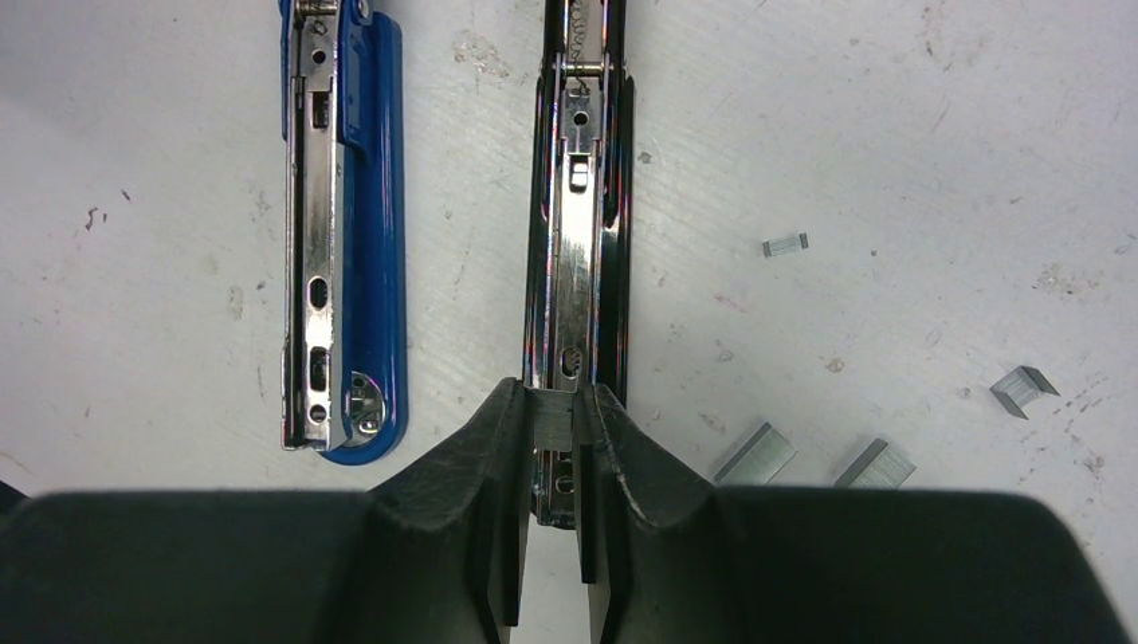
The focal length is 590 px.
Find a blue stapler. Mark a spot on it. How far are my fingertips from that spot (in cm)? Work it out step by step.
Where the fingertips would meet: pixel (552, 392), depth ≈ 14.9 cm
Blue stapler: pixel (341, 43), depth ≈ 17.0 cm
Ahead = object depth - fingertip depth = 17.0 - 14.9 = 2.1 cm
Right of the fingertips ≈ -6.3 cm
Down from the fingertips ≈ -10.0 cm
Total distance = √(ahead² + right² + down²) = √(2.1² + (-6.3)² + (-10.0)²) = 12.0 cm
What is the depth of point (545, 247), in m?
0.172
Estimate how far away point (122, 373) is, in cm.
21.5
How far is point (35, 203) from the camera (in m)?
0.212
